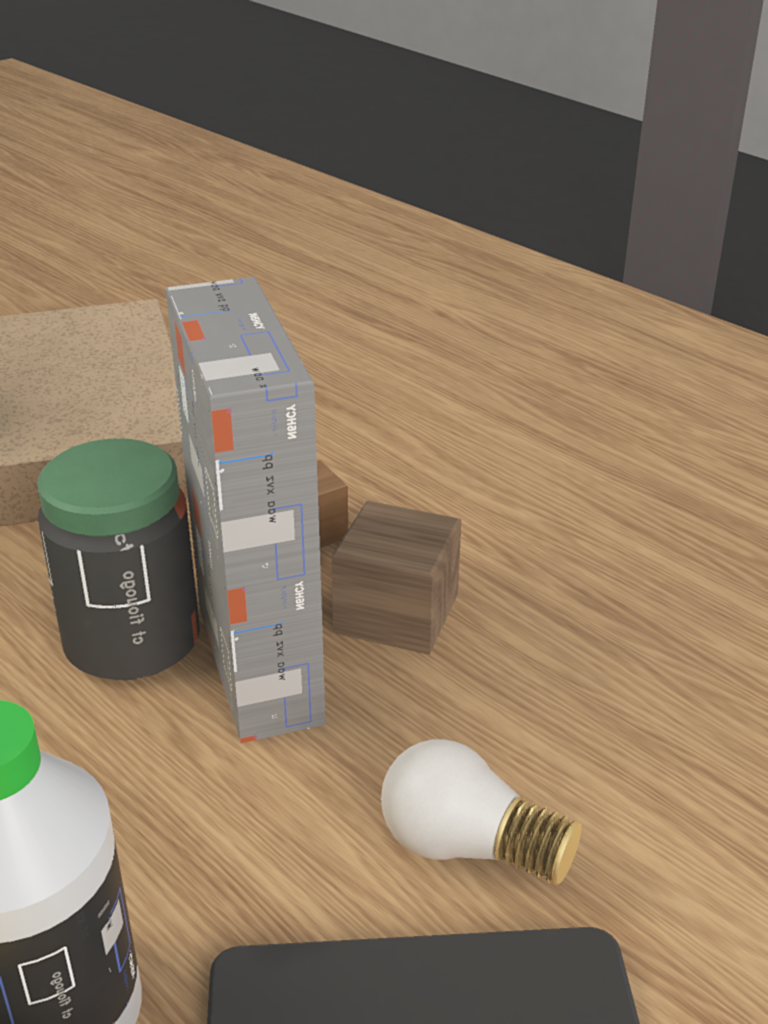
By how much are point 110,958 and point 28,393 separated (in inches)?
15.92

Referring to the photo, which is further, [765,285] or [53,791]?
[765,285]

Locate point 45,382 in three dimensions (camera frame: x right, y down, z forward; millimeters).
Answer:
(-202, -77, 730)

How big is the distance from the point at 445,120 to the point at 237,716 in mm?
3285

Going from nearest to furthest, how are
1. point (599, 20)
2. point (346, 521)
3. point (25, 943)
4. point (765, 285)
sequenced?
point (25, 943) → point (346, 521) → point (765, 285) → point (599, 20)

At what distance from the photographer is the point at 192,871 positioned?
1.586ft

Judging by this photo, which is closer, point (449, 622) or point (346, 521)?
point (449, 622)

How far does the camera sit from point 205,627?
1.983 feet

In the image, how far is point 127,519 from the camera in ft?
1.711

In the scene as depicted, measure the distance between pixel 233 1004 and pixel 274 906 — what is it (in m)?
0.049

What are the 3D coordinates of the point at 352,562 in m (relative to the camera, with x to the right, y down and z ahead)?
(-0.015, 0.024, 0.572)

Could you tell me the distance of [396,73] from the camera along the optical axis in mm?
3979

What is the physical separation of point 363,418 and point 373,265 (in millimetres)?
240

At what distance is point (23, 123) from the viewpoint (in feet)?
4.165

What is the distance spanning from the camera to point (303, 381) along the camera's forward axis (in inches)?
17.72

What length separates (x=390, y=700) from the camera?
56.4 cm

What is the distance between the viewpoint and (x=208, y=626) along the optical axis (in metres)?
0.589
